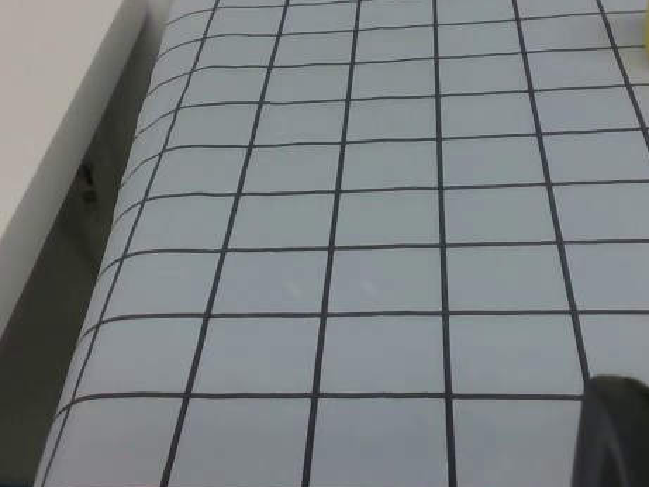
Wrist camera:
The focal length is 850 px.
Input: How far off is pixel (538,166) from whoever took this picture in metres?
Output: 0.395 meters
Input: For this image, determine the depth of pixel (303,325). Report lengths in metres.
Output: 0.335 meters
Input: What is the depth separation between pixel (627,361) and pixel (86,158), the farther of the two in metres?
Output: 0.341 meters
Input: Check whether the distance from the camera to pixel (359,209) is below 0.2 meters.
Output: nope
Input: Estimate how far from the lens pixel (561,245) is. Report lengths in metres.
Output: 0.355 meters
Input: Estimate, in the real 3D scene, the distance from pixel (561,245) to pixel (627,361). Report lengths in metres.
Output: 0.064 meters
Input: Range to pixel (337,308) in metres?
Output: 0.340 meters
Input: Tell me the distance between pixel (538,166) and pixel (359,209). Report lengths in metres.
Output: 0.086 meters
